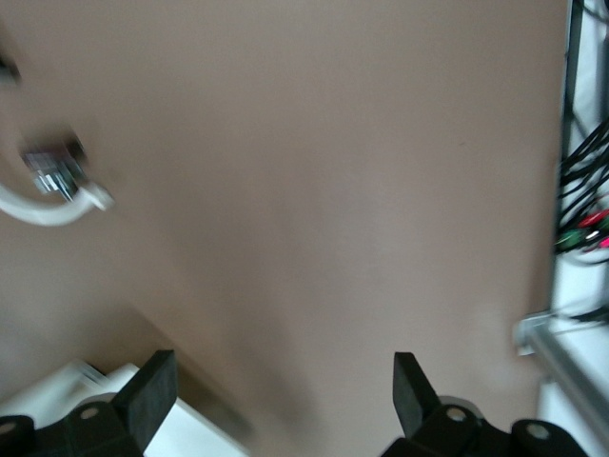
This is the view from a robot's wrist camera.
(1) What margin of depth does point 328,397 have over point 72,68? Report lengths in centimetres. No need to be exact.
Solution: 26
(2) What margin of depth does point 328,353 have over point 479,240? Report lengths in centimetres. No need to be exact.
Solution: 10
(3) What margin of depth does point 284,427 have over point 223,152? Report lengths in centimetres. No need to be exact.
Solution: 25
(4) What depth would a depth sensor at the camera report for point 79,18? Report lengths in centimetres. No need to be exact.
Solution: 39
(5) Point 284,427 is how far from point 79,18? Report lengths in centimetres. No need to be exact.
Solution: 71
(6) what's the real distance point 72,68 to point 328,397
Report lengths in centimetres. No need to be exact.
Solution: 63
